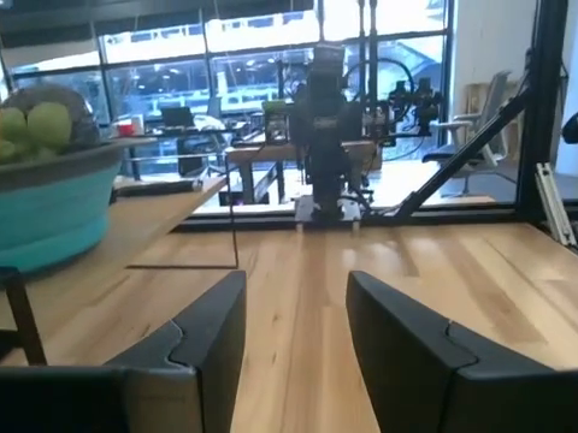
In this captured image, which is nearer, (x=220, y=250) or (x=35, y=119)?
(x=35, y=119)

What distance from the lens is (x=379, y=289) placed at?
93 mm

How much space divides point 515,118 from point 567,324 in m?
0.408

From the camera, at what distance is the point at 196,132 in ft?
13.537

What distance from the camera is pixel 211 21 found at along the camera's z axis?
151.46 inches

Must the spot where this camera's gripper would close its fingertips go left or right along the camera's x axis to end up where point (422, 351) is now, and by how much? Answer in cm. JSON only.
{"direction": "right", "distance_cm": 1.9}

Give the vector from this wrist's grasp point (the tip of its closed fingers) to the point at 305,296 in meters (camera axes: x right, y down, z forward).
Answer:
(0.017, 0.086, 0.410)

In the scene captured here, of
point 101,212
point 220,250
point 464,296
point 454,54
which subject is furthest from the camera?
point 454,54

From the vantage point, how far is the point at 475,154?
0.714 m

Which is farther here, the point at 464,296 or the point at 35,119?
the point at 464,296

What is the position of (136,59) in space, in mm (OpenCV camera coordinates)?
(-1601, -1648, 4003)

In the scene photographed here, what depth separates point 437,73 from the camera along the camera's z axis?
3795 millimetres

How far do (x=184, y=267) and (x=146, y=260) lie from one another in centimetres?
8.9

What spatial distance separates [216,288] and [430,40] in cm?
423.2

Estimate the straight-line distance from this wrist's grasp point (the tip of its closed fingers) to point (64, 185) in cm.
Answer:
19.3

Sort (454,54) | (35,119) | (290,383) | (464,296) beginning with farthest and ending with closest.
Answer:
(454,54), (464,296), (290,383), (35,119)

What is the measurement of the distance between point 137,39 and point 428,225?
413.5 centimetres

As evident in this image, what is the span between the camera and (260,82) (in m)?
3.934

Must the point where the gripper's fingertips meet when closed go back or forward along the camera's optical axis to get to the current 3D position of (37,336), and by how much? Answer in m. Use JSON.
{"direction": "forward", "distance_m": 0.096}

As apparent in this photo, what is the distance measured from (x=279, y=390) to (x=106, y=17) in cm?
462.8

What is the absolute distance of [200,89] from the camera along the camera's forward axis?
4008mm

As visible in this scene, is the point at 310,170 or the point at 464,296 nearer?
the point at 464,296

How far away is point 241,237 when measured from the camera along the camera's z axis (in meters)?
0.768

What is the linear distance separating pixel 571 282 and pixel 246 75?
382.7 cm

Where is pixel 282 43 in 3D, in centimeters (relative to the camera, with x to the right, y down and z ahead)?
(-7.1, -168.9, 382.1)

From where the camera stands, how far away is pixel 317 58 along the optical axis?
2.034 feet

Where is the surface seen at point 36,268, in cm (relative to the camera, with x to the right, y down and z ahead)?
(-16.6, 3.4, 24.5)
